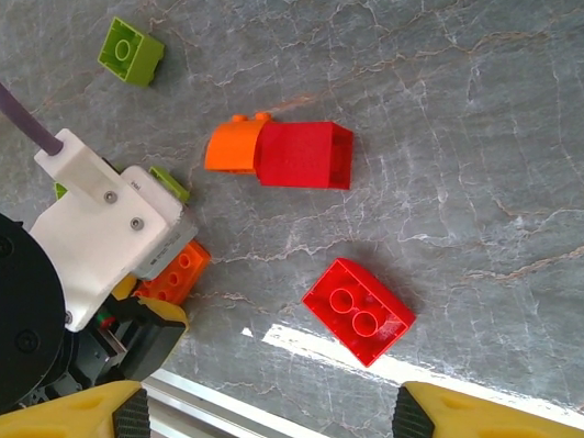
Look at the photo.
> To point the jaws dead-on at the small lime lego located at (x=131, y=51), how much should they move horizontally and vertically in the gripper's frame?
left: 8.9 cm; up: 6.1 cm
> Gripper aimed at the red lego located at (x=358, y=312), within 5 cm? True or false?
false
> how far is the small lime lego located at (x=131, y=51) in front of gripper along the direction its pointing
23.0 cm
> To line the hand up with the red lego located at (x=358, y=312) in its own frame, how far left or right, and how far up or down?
right: 4.4 cm; down: 5.3 cm
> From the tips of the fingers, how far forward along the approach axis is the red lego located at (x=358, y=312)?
10.7 cm
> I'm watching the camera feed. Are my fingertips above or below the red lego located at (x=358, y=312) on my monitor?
below
